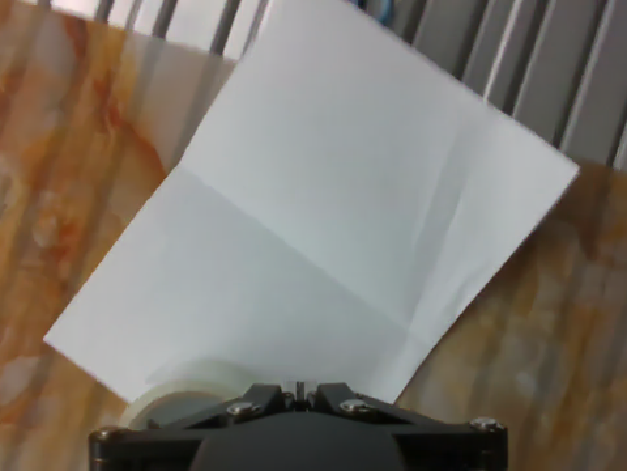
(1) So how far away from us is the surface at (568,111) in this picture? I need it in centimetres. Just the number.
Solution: 40.2
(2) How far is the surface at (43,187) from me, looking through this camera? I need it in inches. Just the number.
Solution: 15.3
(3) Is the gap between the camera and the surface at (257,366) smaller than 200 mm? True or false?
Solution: false
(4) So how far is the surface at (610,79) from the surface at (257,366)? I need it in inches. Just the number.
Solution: 12.0
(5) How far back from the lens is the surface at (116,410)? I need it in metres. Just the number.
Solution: 0.387
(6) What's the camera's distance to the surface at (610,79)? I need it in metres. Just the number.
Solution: 0.401
